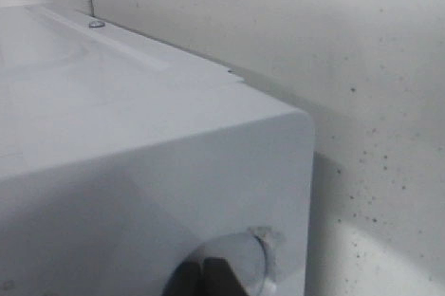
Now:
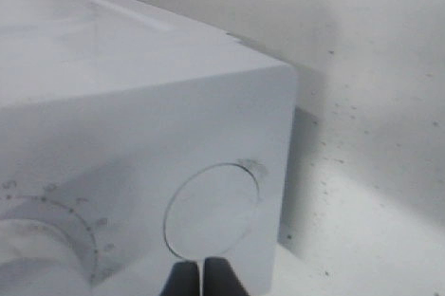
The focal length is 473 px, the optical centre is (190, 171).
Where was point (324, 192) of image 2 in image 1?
[355, 254]
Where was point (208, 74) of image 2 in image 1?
[204, 128]
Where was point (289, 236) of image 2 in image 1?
out of view
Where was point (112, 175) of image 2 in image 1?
[88, 263]
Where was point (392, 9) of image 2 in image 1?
[428, 38]
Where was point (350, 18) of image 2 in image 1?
[375, 50]
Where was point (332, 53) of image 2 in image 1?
[355, 92]
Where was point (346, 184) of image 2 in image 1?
[383, 247]
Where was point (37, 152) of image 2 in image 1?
out of view
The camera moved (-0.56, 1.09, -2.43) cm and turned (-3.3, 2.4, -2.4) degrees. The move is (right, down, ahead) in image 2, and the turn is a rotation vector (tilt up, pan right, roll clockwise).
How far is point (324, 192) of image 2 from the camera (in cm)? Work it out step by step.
Same point in image 1: (355, 254)
Lens distortion: small
Corrected for the turn = (355, 254) rotated by (3.3, -2.4, 2.4) degrees = (329, 232)
Parallax in y = 232 - 192 = 40 px
Pixels from centre = 232 - 171 = 61 px
Depth = (focal length · move down - pixels from centre · move ahead) / parallax = (473 · 1.09 - 61 · (-2.43)) / 40 = (515.57 - (-148.23)) / 40 = 663.8 / 40 = 16.6 cm
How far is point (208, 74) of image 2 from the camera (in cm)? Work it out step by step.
Same point in image 1: (204, 128)
Lens distortion: small
Corrected for the turn = (204, 128) rotated by (3.3, -2.4, 2.4) degrees = (187, 101)
Parallax in y = 101 - 74 = 27 px
Pixels from centre = 101 - 171 = -70 px
Depth = (focal length · move down - pixels from centre · move ahead) / parallax = (473 · 1.09 - (-70) · (-2.43)) / 27 = (515.57 - 170.1) / 27 = 345.47 / 27 = 12.8 cm
